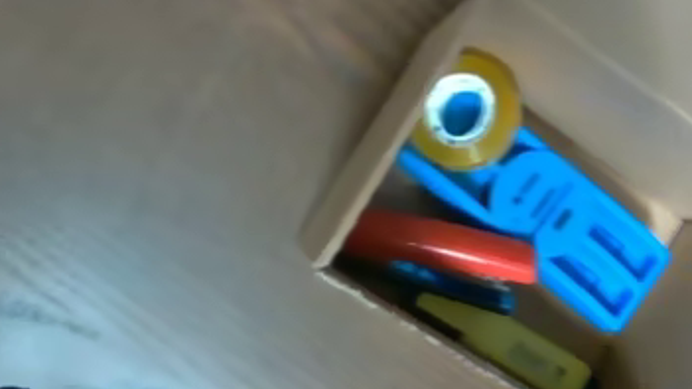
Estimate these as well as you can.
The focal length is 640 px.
The z-distance from the camera to the spot at (211,237) is 33 centimeters.
The spot at (371,74) lies at roughly 35 centimeters from the camera.
The estimated distance from the spot at (211,237) to the spot at (69,384) is 10 centimeters.
The spot at (487,133) sits 31 centimeters from the camera.
Judging by eye, the spot at (304,40) is 34 centimeters from the camera.
Seen from the camera, the spot at (69,384) lies at a depth of 32 centimeters.
The z-distance from the camera to the spot at (198,384) is 33 centimeters.
